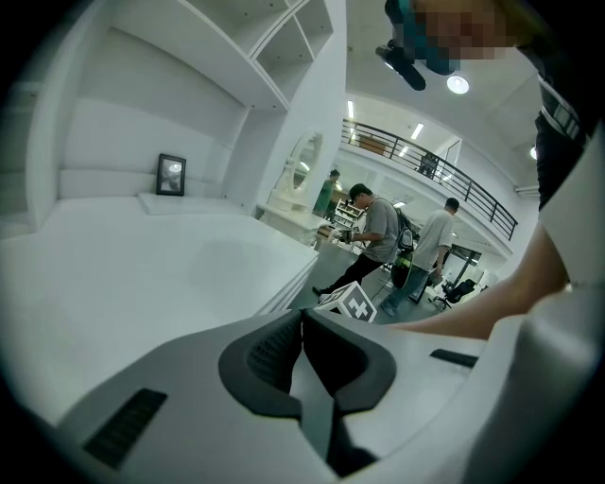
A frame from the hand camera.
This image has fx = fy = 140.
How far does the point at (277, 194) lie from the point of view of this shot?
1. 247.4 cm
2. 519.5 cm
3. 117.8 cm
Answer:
3
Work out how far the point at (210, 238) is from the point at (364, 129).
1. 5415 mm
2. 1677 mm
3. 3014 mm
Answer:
1
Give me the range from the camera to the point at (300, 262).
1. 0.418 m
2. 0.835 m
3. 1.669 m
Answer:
1
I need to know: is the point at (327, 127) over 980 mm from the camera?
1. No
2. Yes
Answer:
2
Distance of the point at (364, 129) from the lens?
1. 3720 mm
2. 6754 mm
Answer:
1
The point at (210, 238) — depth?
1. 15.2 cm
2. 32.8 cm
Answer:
2
